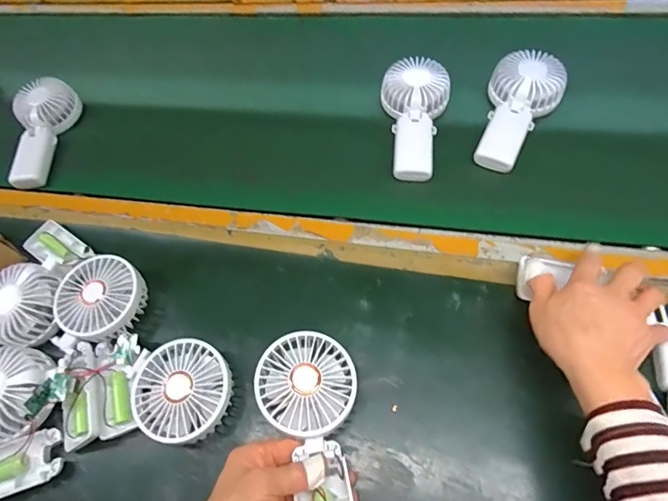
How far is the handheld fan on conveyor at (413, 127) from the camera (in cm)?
55.0
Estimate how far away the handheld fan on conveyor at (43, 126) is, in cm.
62.4
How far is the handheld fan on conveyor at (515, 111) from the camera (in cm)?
53.6
